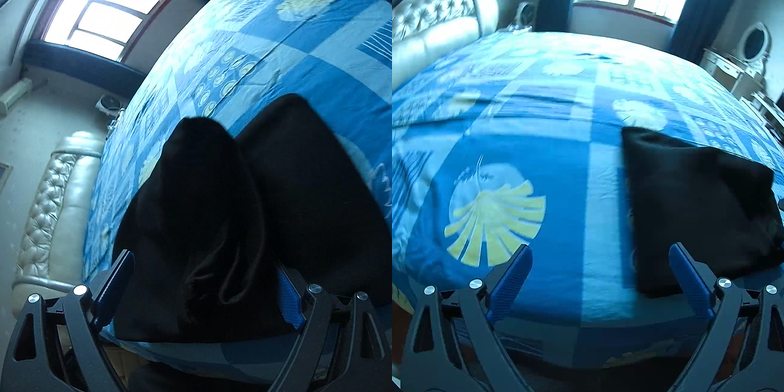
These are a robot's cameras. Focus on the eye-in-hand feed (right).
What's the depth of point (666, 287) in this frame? 5.9 inches
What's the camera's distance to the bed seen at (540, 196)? 8.0 inches
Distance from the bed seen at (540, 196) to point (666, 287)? 6.4 inches
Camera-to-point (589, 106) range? 13.0 inches
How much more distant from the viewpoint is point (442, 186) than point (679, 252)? 3.7 inches
